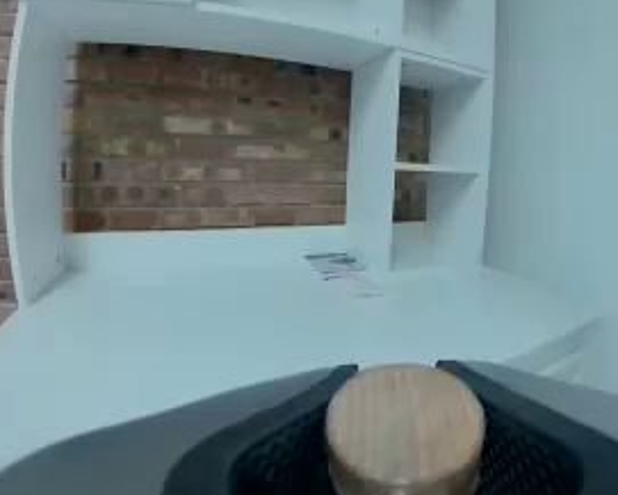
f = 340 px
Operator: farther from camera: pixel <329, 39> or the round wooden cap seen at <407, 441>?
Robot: pixel <329, 39>
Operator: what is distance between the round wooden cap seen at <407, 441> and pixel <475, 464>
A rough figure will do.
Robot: approx. 2 centimetres
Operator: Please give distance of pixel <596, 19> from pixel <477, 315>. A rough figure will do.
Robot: approx. 69 centimetres
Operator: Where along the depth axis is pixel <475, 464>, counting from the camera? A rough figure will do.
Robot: approx. 7 centimetres
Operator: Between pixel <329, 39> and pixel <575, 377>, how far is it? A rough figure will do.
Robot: approx. 84 centimetres
